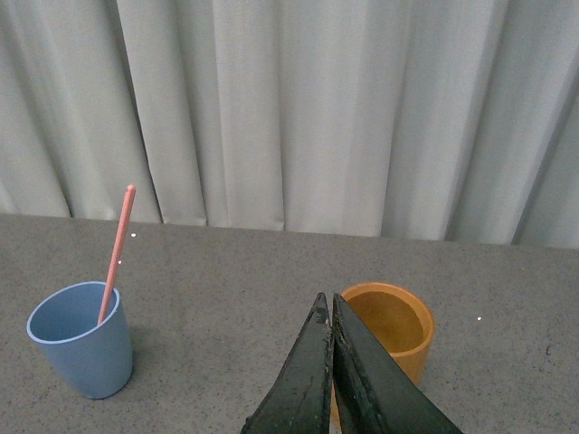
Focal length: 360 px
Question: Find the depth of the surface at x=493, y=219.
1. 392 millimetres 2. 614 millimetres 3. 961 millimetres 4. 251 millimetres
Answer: 2

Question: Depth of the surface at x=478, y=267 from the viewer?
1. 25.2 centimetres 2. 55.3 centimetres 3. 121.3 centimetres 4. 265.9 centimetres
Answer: 2

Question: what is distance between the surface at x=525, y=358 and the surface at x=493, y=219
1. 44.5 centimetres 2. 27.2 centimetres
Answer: 2

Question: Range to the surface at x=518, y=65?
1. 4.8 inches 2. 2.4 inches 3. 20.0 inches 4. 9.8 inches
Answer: 3

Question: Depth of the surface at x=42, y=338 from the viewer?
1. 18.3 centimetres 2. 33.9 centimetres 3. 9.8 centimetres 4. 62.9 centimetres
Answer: 2

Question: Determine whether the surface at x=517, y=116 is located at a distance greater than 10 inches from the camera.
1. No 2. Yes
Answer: 2

